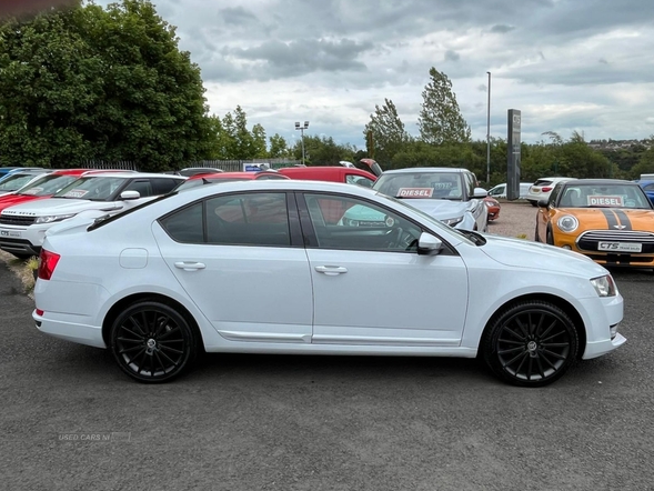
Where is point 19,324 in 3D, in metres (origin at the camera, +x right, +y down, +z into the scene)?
(-3.34, 0.86, 5.97)

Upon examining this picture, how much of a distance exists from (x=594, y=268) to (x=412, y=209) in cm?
151

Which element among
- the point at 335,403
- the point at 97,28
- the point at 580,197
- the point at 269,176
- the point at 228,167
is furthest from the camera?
the point at 228,167

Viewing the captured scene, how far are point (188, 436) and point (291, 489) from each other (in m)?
0.90

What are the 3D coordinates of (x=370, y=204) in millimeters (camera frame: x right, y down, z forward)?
(339, -317, 4321)

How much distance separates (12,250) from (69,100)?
1560cm

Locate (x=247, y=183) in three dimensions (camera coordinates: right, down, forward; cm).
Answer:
(-64, -49, 442)

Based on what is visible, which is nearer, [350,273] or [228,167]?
[350,273]

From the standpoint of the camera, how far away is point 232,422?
12.0 ft

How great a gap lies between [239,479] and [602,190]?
841 cm

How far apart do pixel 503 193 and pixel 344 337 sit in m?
29.4

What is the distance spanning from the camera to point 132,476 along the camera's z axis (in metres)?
3.04

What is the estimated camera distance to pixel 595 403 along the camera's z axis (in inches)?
155

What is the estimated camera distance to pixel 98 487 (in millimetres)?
2942

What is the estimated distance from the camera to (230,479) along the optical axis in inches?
118

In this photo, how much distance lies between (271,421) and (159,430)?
722 millimetres

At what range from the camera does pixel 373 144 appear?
178 ft

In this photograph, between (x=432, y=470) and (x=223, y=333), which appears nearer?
(x=432, y=470)

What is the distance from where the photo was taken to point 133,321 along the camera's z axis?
4.20m

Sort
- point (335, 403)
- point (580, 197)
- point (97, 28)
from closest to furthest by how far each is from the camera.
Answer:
point (335, 403) < point (580, 197) < point (97, 28)

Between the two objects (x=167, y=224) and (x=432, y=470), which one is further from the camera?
(x=167, y=224)

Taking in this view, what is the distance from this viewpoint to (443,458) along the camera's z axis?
3.22 meters

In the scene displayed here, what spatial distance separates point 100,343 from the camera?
14.0 feet
